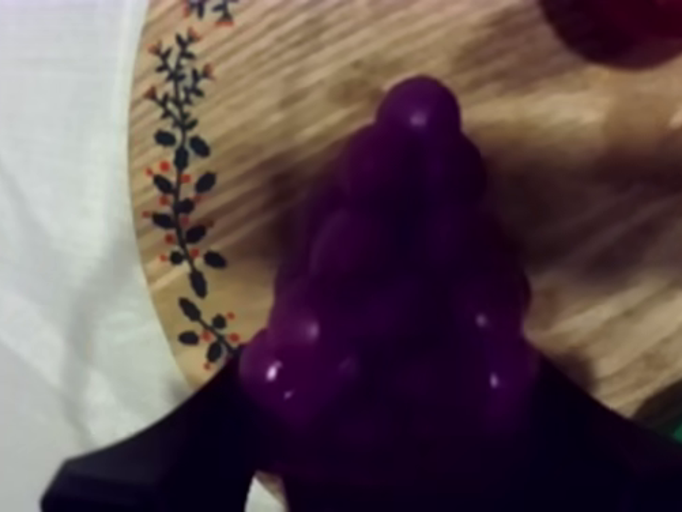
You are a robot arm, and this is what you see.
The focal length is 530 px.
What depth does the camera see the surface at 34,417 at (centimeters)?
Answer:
23.3 cm
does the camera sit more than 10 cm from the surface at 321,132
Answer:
yes
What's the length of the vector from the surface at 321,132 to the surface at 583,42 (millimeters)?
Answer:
78 mm
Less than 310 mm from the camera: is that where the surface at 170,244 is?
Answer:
yes
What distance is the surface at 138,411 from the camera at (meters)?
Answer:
0.205 m
